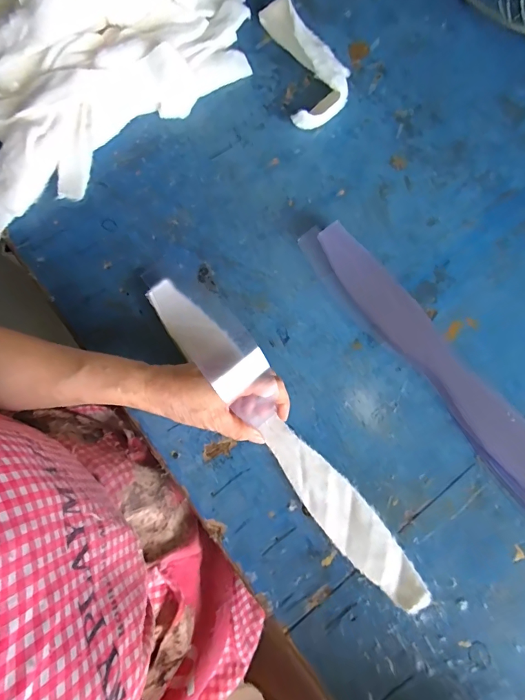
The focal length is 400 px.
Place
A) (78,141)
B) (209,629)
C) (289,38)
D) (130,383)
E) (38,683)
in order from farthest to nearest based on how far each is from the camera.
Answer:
(289,38), (78,141), (209,629), (130,383), (38,683)

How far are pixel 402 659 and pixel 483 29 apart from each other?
28.32 inches

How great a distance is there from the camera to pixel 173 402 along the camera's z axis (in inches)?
12.81

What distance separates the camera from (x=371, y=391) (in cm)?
39.4

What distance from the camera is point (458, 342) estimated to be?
1.345 feet

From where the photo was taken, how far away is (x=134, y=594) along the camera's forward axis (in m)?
0.264

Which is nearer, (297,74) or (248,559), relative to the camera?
(248,559)

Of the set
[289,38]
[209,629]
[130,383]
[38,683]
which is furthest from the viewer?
[289,38]

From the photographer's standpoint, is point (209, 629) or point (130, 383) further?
point (209, 629)

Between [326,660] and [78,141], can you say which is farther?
[78,141]

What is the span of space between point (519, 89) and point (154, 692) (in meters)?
0.762

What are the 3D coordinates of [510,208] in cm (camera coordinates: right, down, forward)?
(27.8, -15.9, 45.9)

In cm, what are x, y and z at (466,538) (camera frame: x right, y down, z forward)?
(18.4, 17.1, 36.2)

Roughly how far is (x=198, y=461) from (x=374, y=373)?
0.193m

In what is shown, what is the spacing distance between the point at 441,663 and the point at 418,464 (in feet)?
0.533

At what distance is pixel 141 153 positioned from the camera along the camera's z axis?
1.502 ft

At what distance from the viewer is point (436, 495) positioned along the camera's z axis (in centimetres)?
37.0

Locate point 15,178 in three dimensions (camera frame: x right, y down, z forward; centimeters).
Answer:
(-26.3, -18.2, 41.5)

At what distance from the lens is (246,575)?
347mm

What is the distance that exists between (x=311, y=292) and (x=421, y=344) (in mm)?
124

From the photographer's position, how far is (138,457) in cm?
39.2

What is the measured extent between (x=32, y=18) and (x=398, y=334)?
0.521m

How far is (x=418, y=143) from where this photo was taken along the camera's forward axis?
476 mm
